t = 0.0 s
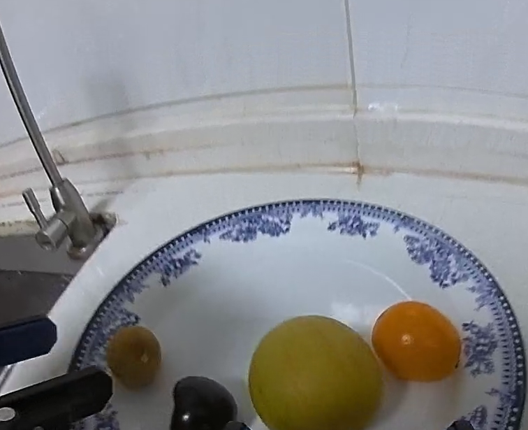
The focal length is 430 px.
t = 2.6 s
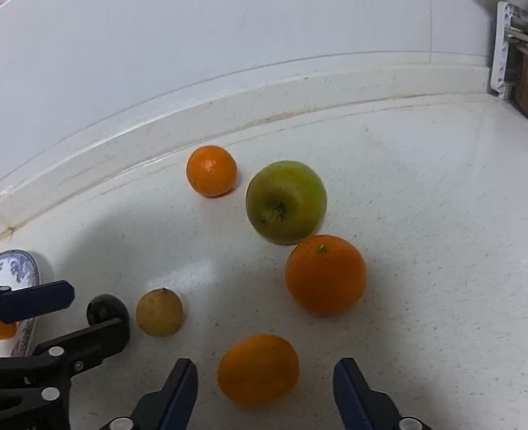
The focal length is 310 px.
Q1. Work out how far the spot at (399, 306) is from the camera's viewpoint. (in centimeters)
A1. ~15.1 cm

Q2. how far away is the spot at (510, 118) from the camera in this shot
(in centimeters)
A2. ~32.1 cm

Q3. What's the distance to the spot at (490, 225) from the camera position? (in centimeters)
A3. ~18.4 cm

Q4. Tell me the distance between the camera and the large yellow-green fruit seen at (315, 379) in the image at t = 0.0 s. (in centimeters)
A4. ~13.6 cm

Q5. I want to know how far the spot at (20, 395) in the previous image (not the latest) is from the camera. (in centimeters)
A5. ~11.3 cm

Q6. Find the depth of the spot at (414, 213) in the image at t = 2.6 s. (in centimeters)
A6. ~20.3 cm

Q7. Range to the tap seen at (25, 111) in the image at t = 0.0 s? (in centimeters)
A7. ~28.3 cm

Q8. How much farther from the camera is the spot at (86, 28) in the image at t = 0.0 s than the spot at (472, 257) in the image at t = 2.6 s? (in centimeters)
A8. 16.9 cm

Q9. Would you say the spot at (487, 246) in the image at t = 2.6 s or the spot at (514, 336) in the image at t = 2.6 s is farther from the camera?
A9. the spot at (487, 246) in the image at t = 2.6 s

